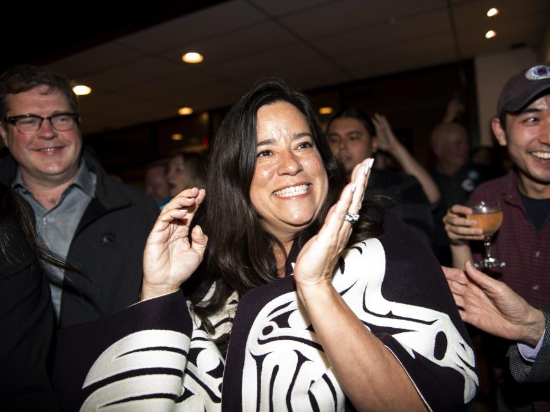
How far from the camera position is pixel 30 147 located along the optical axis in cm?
191

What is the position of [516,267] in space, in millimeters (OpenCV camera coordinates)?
(1075, 275, 1675)

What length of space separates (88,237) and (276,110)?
1093 mm

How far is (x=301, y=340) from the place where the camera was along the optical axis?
116 cm

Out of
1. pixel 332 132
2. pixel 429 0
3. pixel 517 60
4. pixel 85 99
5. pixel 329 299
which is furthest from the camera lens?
pixel 85 99

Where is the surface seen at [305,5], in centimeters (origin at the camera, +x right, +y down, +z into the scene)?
(28, -188, 355)

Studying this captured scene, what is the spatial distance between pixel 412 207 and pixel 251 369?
184 centimetres

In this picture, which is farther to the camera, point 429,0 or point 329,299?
point 429,0

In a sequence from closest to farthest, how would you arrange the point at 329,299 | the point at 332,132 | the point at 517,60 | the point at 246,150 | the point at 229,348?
the point at 329,299 < the point at 229,348 < the point at 246,150 < the point at 332,132 < the point at 517,60

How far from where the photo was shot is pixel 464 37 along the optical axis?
462 centimetres

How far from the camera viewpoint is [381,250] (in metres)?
1.26

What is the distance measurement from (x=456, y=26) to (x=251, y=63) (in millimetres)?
2452

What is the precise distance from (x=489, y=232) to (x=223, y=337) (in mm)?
1256

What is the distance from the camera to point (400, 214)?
8.11 ft

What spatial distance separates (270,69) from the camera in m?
5.21

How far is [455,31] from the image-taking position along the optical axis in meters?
4.42

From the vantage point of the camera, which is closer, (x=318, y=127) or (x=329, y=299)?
(x=329, y=299)

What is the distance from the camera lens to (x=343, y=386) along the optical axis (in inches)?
38.1

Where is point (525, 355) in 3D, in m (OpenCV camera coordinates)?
(0.94, 0.56, 1.40)

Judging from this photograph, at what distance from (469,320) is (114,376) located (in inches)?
50.6

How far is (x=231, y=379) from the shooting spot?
3.83ft

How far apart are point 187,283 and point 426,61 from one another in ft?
16.8

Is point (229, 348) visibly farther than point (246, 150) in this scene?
No
